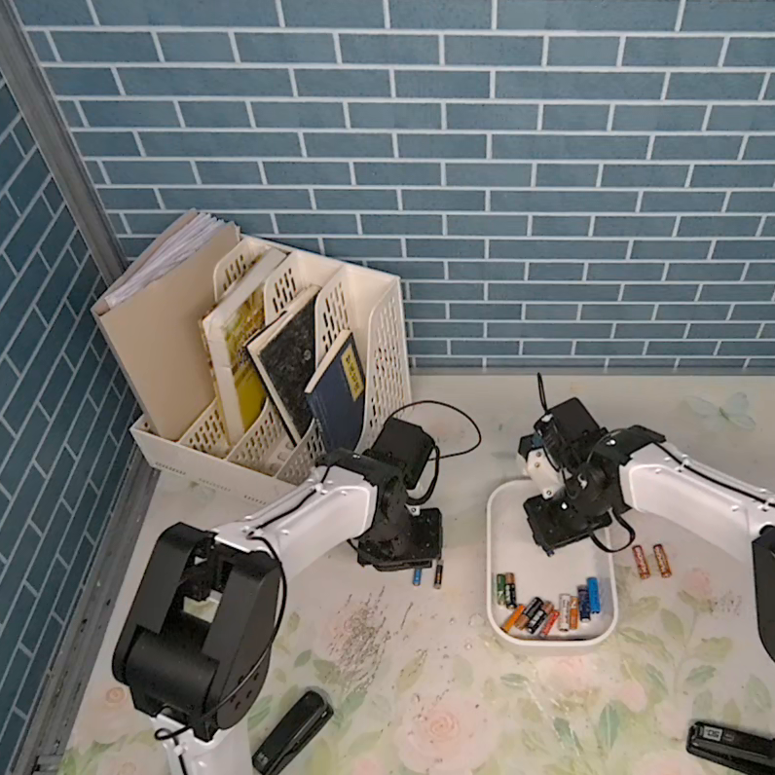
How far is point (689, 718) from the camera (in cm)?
87.1
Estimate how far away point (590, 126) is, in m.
0.93
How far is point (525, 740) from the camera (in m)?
0.85
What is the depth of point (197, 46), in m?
0.86
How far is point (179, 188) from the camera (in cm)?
100.3
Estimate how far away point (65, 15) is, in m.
0.83
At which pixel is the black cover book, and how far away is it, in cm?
(283, 354), 99.3 cm
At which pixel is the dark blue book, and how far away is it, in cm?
(340, 390), 104.2 cm
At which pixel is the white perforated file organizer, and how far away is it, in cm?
(306, 349), 101.9 cm
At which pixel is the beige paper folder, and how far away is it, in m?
(152, 312), 0.906 m
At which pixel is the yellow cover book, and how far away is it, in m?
(239, 386), 0.996 m
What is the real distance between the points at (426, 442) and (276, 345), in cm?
30.2
